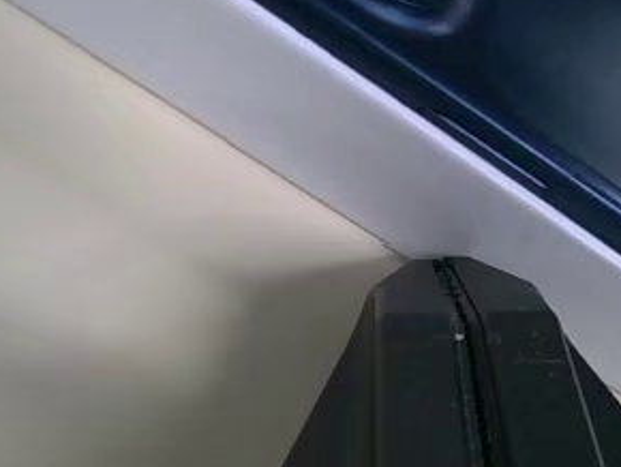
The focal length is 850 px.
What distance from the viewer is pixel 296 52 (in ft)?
0.284

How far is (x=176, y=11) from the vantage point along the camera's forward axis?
0.088 metres

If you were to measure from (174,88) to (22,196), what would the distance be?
21mm

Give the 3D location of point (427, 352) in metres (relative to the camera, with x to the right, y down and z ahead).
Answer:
(0.010, 0.010, 0.070)

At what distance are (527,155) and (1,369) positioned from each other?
0.193 feet

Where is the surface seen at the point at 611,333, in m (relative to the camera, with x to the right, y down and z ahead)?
(0.037, 0.012, 0.102)

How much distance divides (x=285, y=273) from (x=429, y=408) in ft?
0.117

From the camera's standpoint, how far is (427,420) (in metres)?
0.064

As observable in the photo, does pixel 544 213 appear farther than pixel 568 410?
Yes

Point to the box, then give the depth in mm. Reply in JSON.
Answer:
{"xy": [320, 127], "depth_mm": 93}

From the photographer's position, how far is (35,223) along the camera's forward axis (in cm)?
8.8

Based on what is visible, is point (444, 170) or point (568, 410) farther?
point (444, 170)

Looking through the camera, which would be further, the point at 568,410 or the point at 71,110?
the point at 71,110

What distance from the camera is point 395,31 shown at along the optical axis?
0.090 m

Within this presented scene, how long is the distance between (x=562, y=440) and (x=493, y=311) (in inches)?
0.61

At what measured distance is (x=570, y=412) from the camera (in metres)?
0.065

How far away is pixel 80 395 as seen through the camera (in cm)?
8.3

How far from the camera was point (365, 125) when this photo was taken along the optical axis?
0.091 m
